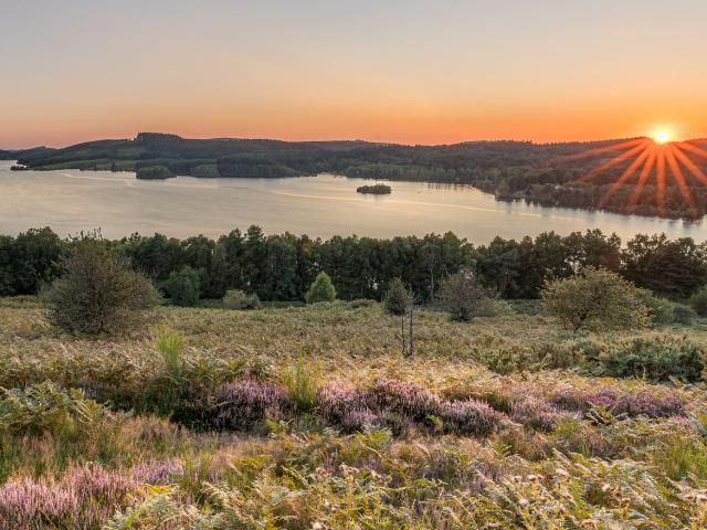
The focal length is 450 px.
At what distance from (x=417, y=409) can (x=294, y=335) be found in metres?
15.1

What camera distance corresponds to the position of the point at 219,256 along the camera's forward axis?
75.0 m

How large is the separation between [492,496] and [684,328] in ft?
133

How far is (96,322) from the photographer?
17406 mm

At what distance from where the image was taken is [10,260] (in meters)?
72.4

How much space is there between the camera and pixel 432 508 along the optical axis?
3.15m

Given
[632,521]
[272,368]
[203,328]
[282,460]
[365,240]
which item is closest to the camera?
[632,521]

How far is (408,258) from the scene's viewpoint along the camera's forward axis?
77.6 m

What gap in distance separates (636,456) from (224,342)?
49.2 ft

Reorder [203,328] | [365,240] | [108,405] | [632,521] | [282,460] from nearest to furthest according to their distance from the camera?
[632,521] → [282,460] → [108,405] → [203,328] → [365,240]

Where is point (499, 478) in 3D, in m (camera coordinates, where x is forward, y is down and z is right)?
(3.60, 1.71, 1.17)

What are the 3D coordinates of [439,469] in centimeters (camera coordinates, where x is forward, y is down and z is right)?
(384, 175, 73)

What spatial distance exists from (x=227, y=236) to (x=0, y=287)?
35105mm

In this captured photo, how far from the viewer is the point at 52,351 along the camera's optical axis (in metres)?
8.37

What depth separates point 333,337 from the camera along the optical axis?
62.2 feet

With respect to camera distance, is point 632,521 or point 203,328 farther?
point 203,328

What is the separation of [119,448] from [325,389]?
8.55 ft

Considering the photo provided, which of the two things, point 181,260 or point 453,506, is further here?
point 181,260

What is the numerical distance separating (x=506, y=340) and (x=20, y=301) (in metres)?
45.6

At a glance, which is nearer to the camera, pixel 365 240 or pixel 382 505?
pixel 382 505

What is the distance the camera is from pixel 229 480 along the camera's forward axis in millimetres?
3469

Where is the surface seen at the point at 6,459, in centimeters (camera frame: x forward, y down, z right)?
(373, 161, -288)

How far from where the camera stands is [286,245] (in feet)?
248
